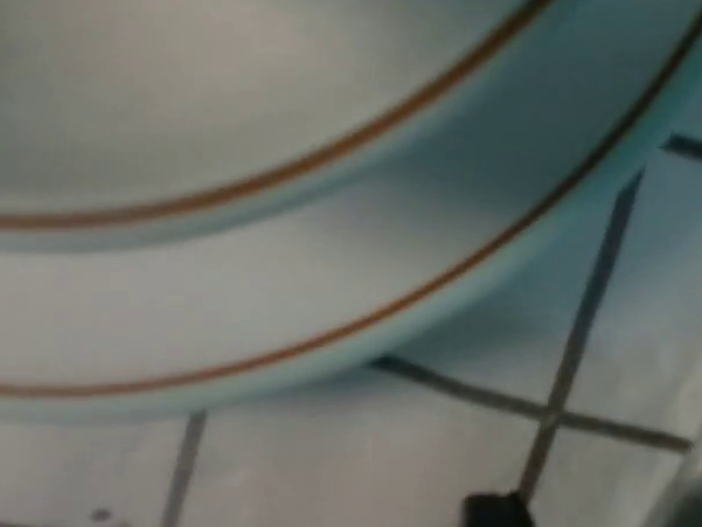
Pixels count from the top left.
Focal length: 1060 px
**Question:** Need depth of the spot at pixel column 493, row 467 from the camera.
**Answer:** About 5.8 inches

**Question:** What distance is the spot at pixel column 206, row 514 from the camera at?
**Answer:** About 6.1 inches

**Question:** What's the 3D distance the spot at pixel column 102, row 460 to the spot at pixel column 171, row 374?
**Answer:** About 1.3 inches

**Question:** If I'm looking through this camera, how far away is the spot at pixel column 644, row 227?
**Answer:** About 5.5 inches

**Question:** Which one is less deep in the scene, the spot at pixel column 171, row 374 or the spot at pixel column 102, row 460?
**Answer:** The spot at pixel column 171, row 374

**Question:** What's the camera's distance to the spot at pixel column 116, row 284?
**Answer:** About 5.3 inches

